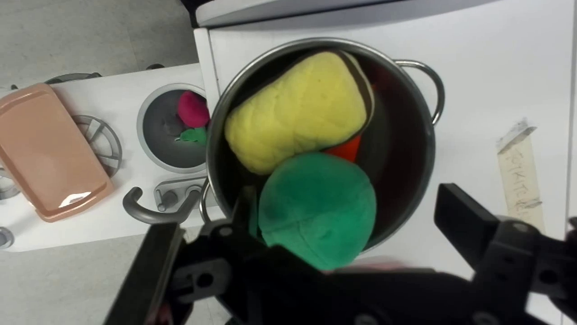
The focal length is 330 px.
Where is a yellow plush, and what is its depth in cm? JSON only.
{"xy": [297, 112], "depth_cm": 16.8}
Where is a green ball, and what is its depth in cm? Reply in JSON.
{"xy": [318, 207], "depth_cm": 15.0}
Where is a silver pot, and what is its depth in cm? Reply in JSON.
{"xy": [407, 148], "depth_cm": 19.8}
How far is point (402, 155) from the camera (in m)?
0.20
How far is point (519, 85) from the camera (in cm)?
22.5
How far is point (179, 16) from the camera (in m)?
0.97
